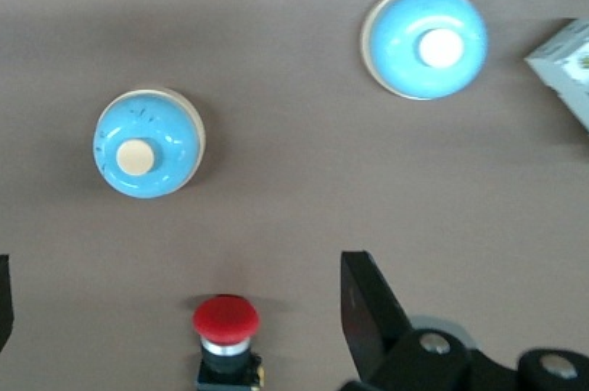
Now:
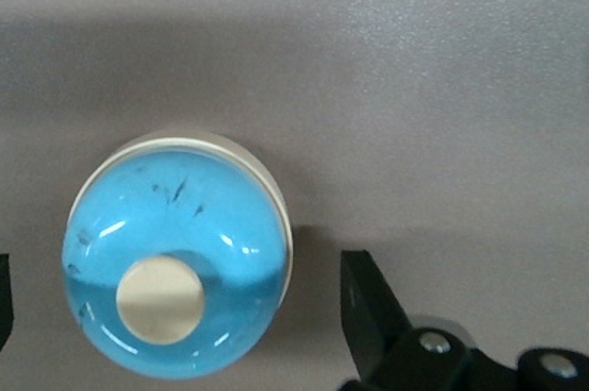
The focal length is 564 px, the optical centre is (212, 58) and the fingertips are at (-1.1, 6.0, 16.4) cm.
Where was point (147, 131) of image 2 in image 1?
[127, 84]
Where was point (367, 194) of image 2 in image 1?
[241, 114]
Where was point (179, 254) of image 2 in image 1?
[143, 138]
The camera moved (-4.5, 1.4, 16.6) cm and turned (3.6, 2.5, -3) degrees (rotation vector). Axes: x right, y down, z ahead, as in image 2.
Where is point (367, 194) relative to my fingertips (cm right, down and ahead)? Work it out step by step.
In image 1: (241, 114)
Lens distortion: small
Without the rotation = (241, 114) rotated by (-3.6, -2.5, 3) degrees = (213, 151)
Parallax in x = 213 − 367 = -154 px
Pixels from centre = 213 − 212 = 1 px
Depth = (focal length × move right − pixels from centre × move ahead) / parallax = (564 × (-4.5) − 1 × 16.6) / (-154) = (-2538 − 16.6) / (-154) = -2554.6 / (-154) = 16.6 cm
Right of the camera = (x − centre x) × depth / focal length = (367 − 212) × 16.6 / 564 = 4.6 cm
Down from the camera = (y − centre y) × depth / focal length = (194 − 58) × 16.6 / 564 = 4.0 cm
Offset = (right, down, depth) − fingertips = (4.6, 4.0, 16.6) − (-1.1, 6.0, 16.4) = (5.7, -2.0, 0.2) cm
Would the fingertips close on that exact spot? no
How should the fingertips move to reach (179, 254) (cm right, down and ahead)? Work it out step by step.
In image 1: (143, 138)
Lens distortion: small
Without the rotation = (143, 138) rotated by (-3.6, -2.5, 3) degrees = (112, 171)
Parallax in y = 171 − 254 = -83 px
Pixels from centre = 171 − 58 = 113 px
Depth = (focal length × move down − pixels from centre × move ahead) / parallax = (564 × 1.4 − 113 × 16.6) / (-83) = (789.6 − 1875.8) / (-83) = -1086.2 / (-83) = 13.1 cm
Right of the camera = (x − centre x) × depth / focal length = (179 − 212) × 13.1 / 564 = -0.8 cm
Down from the camera = (y − centre y) × depth / focal length = (254 − 58) × 13.1 / 564 = 4.6 cm
Offset = (right, down, depth) − fingertips = (-0.8, 4.6, 13.1) − (-1.1, 6.0, 16.4) = (0.3, -1.4, -3.3) cm
Would the fingertips close on that exact spot? maybe
